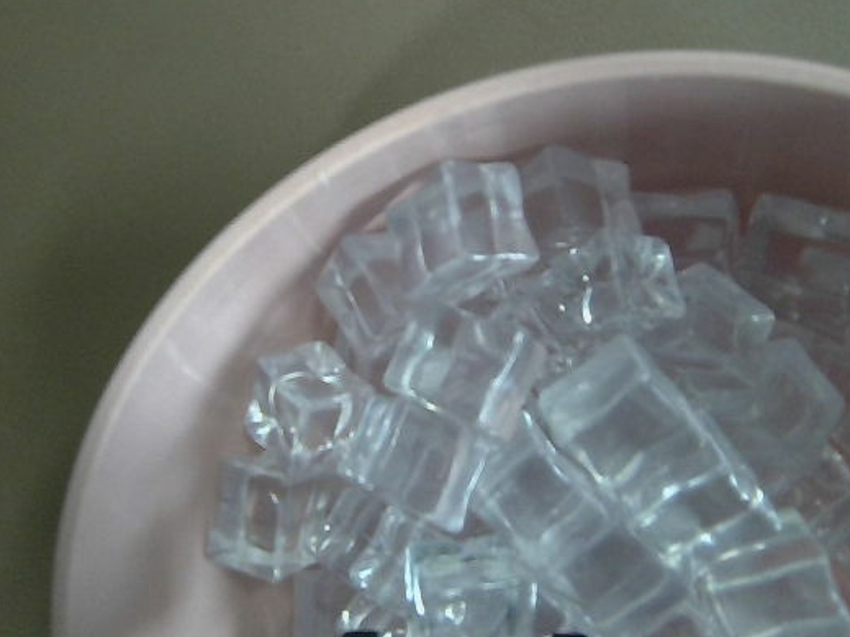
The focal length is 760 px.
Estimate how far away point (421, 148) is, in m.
0.128
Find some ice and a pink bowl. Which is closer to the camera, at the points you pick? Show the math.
Ice: pixel (472, 365), depth ≈ 15.5 cm
Pink bowl: pixel (752, 125), depth ≈ 13.0 cm
Depths: 13.0 < 15.5
Closer: pink bowl
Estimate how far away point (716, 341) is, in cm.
15.9
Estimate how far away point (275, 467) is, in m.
0.171
